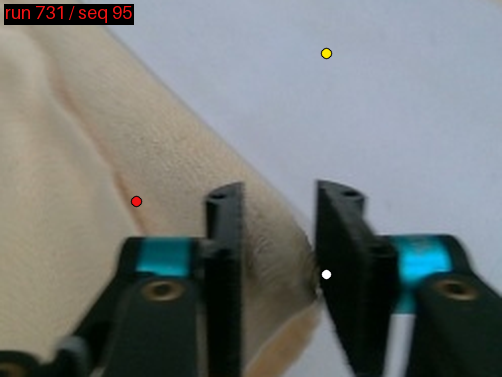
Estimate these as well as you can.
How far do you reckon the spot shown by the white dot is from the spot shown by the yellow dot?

13.4 centimeters

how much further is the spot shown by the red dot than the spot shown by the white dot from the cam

6.8 centimeters

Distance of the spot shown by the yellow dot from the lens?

20.7 centimeters

